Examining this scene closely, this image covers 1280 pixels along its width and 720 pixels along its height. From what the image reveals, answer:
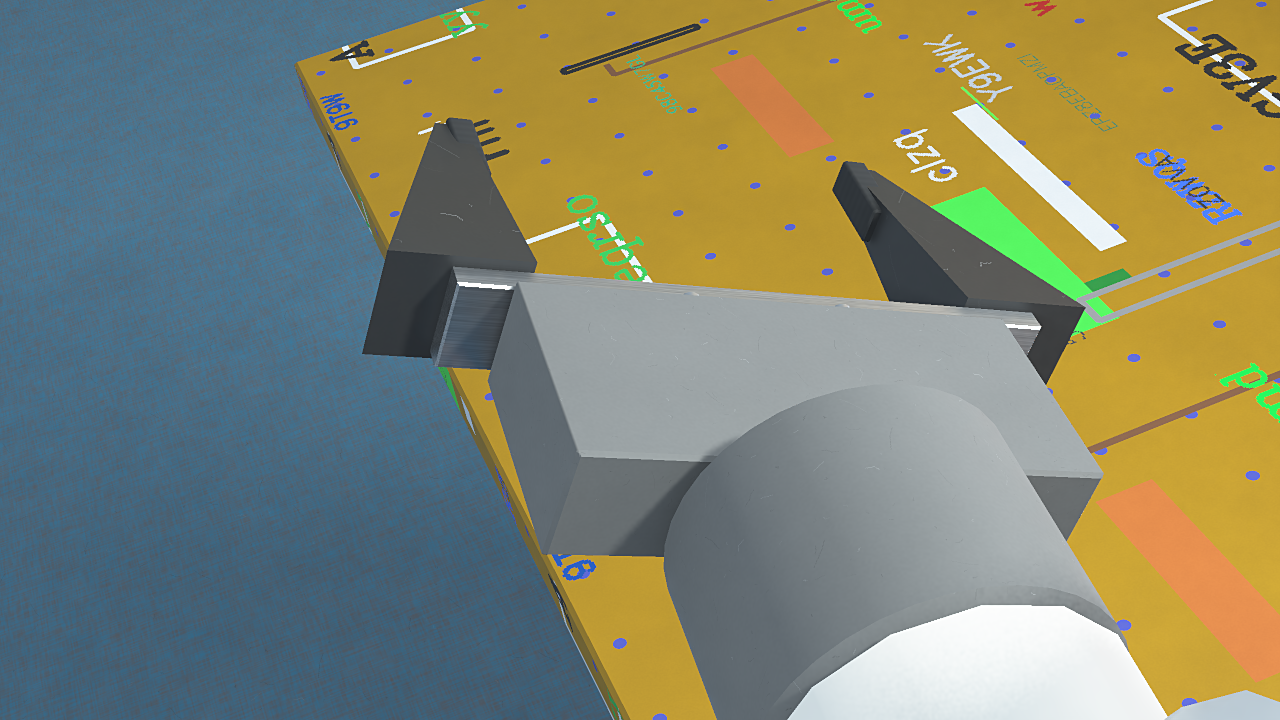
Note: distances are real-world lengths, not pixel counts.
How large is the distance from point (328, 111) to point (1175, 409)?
526 mm

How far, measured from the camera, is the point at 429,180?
1.284ft

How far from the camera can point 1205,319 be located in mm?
824

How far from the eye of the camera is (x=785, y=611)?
0.30 m

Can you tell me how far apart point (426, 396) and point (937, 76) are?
128.7 cm

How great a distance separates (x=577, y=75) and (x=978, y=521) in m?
0.79

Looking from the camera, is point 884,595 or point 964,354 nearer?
point 884,595

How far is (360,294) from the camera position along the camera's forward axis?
239.3 centimetres

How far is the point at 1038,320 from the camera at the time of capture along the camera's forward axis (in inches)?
16.35

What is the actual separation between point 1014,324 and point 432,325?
12.6cm

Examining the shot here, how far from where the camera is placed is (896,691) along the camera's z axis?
283 millimetres

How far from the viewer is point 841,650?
11.50 inches

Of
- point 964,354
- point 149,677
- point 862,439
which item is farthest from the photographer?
point 149,677

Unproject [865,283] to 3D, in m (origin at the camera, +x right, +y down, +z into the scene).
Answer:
(0.105, -0.036, 0.882)

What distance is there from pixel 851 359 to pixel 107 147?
2564 mm

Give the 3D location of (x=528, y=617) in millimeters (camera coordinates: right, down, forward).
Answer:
(-113, 260, 1914)

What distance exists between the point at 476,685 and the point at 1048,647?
1607mm

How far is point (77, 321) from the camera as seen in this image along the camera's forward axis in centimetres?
244.8

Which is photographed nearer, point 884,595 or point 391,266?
point 884,595

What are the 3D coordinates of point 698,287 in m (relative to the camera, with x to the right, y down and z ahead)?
(0.012, -0.015, 0.383)

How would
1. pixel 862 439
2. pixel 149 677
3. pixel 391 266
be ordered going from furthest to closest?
pixel 149 677
pixel 391 266
pixel 862 439

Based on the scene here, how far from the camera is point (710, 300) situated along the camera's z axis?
1.233ft
